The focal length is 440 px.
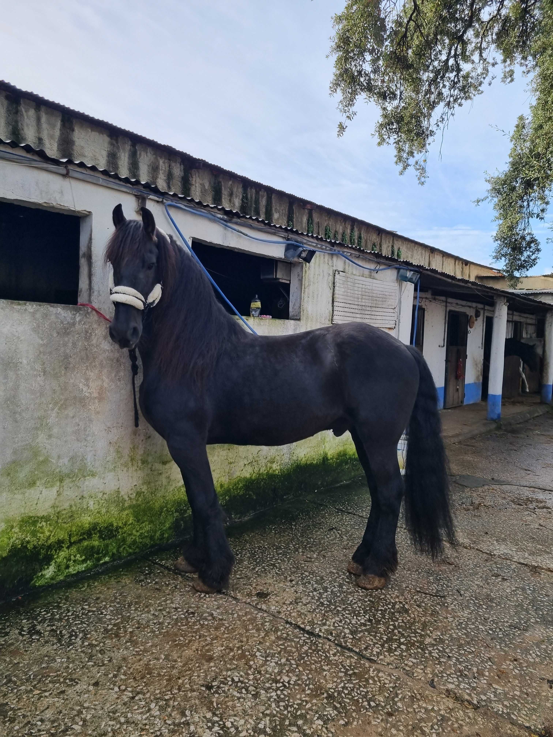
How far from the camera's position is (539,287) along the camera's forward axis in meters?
21.2

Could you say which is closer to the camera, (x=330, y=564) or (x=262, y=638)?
(x=262, y=638)

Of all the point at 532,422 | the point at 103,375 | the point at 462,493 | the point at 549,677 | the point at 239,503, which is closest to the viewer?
the point at 549,677

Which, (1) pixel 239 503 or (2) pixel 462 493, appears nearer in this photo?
(1) pixel 239 503

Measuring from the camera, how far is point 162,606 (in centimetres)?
253

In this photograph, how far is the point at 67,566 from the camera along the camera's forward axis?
2.78 meters

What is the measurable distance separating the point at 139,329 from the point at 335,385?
131 centimetres

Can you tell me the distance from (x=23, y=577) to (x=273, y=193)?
26.8ft

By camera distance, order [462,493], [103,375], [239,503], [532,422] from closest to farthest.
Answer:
[103,375]
[239,503]
[462,493]
[532,422]

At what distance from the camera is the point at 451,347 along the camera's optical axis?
10.7 m

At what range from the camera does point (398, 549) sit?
11.3ft

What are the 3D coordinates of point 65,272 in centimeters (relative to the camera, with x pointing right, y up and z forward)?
(-213, 97, 442)

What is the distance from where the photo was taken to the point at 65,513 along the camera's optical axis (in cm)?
278

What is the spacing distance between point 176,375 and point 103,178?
1416mm

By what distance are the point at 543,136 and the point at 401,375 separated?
26.1ft

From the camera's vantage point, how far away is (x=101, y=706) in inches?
70.9

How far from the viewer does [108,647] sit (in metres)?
2.16

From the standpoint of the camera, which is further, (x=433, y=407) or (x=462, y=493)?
(x=462, y=493)

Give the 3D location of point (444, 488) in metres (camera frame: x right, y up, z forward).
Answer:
(1.12, -0.80, 2.92)

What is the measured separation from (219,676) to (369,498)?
302 cm

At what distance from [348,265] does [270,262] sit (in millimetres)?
1018

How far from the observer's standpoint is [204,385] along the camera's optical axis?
2.75 meters

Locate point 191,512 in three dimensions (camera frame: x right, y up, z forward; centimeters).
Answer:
(-63, -107, 325)
